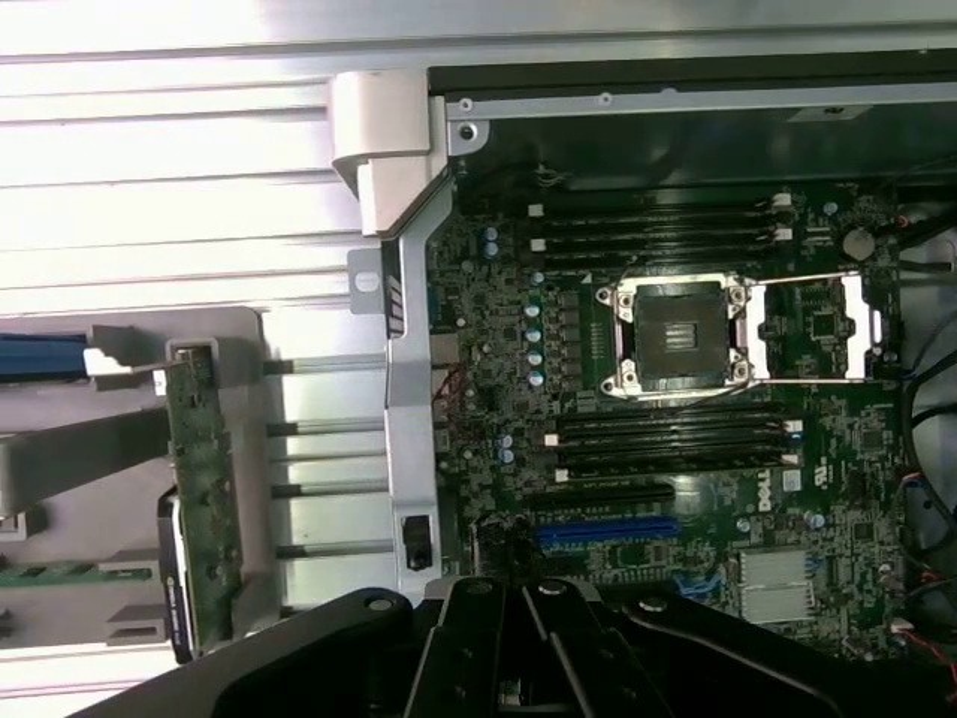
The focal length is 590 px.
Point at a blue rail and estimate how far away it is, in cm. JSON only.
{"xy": [38, 359], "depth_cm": 29.1}
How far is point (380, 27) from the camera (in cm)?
36.8
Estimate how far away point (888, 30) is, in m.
0.37
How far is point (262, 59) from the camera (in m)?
0.37
